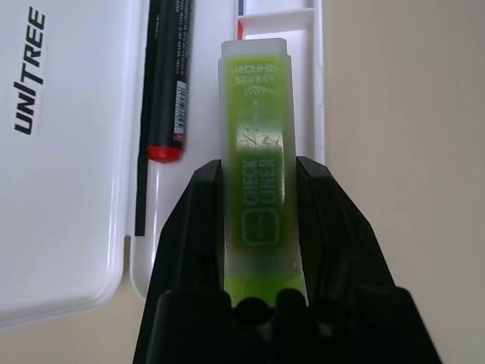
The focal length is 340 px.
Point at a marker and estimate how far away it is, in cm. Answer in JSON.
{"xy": [168, 109], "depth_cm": 15.7}
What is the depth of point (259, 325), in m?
0.060
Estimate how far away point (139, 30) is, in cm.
16.8
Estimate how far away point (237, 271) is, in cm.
10.3
